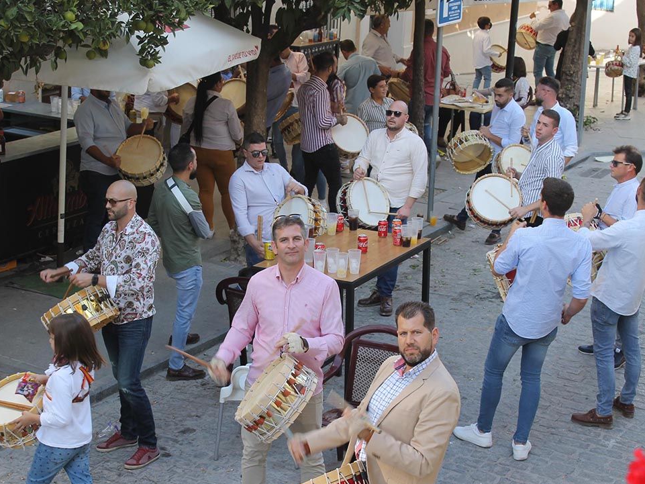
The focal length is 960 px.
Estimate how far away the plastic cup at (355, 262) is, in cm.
789.5
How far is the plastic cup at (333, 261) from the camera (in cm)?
790.2
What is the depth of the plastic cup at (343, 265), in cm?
788.7
